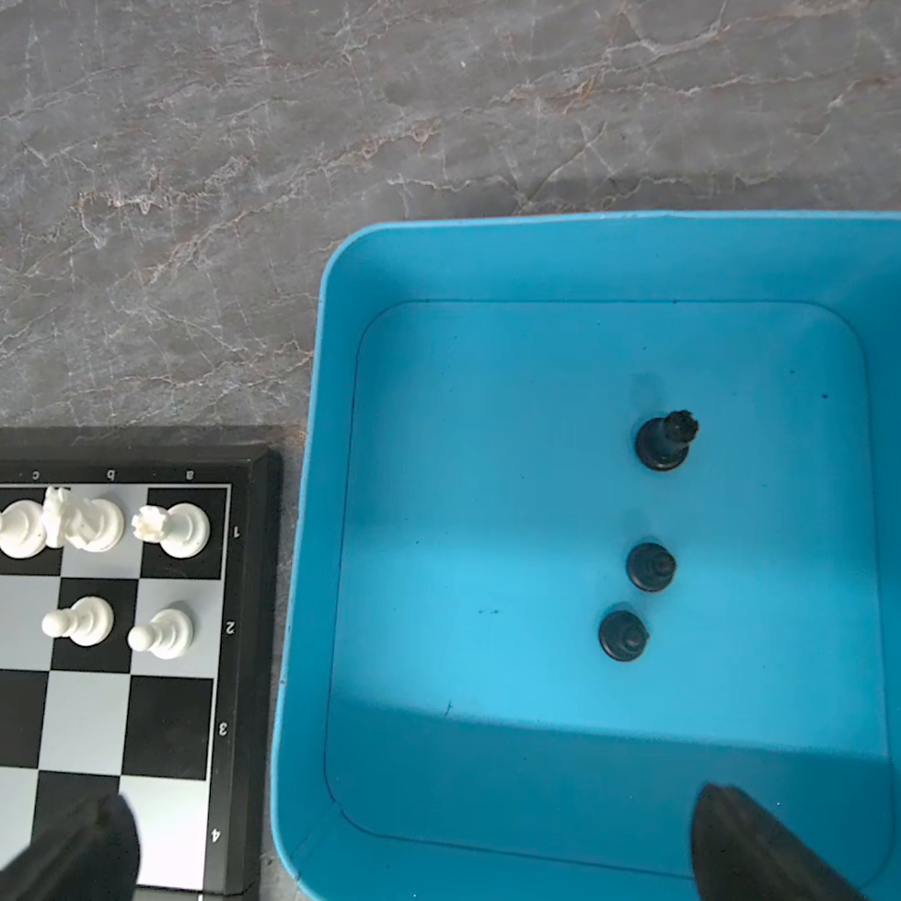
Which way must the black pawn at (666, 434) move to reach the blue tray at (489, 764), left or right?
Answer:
left
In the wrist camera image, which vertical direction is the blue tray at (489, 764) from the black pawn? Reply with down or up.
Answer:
down
